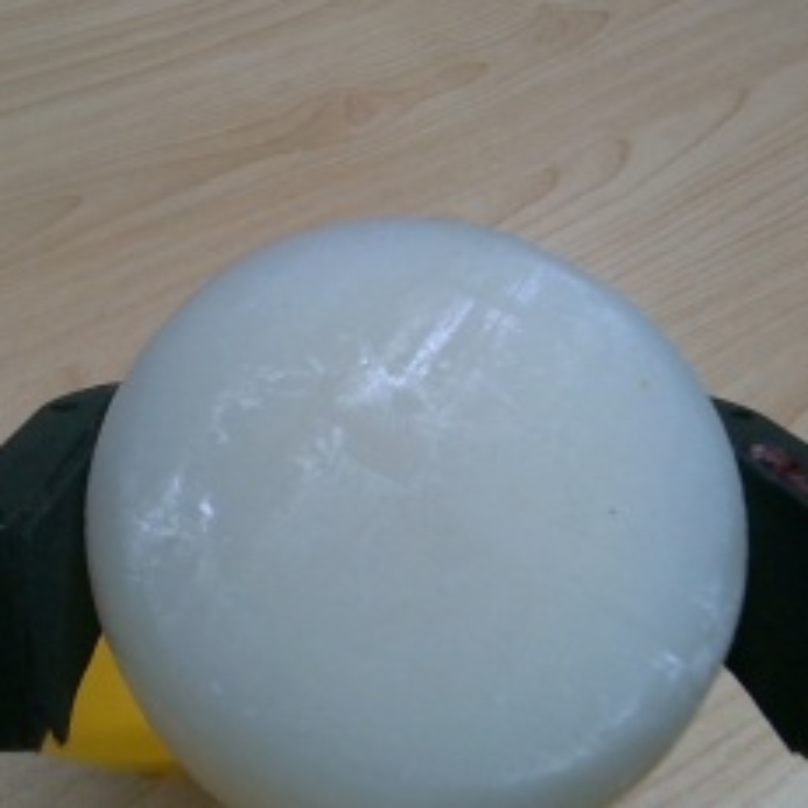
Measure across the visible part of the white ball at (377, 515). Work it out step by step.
True span: about 5.7 cm
Opposite edges: (89, 515), (743, 515)
Apparent span = 743 - 89 = 654 px
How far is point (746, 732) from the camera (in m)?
0.18
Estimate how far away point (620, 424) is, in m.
0.06
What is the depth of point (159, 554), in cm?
6.1
